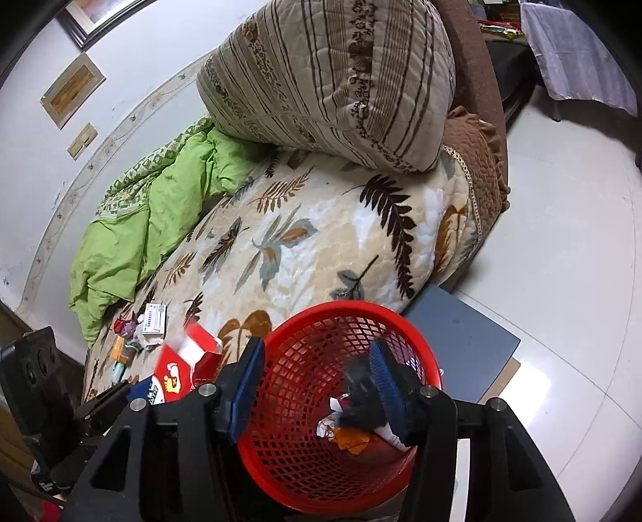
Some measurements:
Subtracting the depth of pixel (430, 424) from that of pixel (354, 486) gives 0.130 meters.
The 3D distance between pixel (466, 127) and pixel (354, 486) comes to 0.552 meters.
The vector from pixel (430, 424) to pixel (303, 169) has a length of 0.577 meters.
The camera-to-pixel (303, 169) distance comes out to 0.547 meters.
